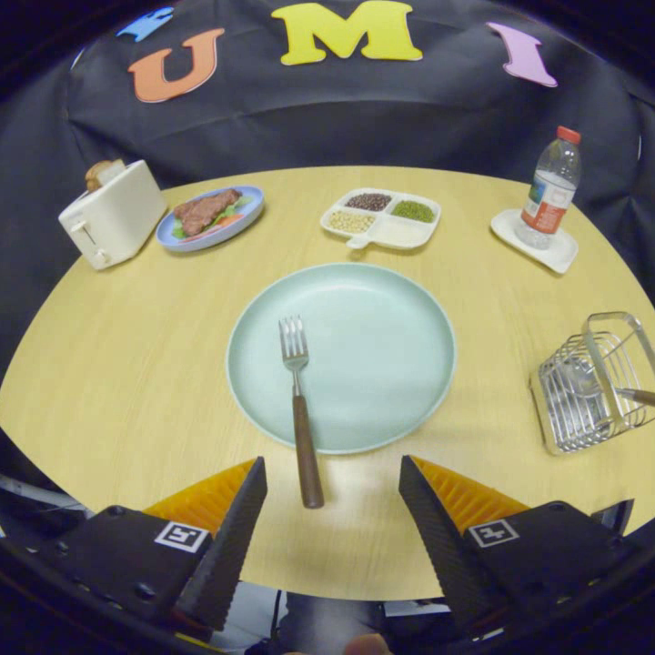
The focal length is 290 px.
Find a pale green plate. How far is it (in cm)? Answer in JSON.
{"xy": [386, 363], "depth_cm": 25.5}
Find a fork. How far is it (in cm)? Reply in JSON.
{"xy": [298, 409], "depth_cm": 20.2}
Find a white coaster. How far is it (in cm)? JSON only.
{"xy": [536, 244], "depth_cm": 34.1}
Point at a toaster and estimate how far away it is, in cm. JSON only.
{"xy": [113, 214], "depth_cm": 32.5}
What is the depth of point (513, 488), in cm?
17.1
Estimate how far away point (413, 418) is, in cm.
21.2
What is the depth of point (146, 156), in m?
0.584
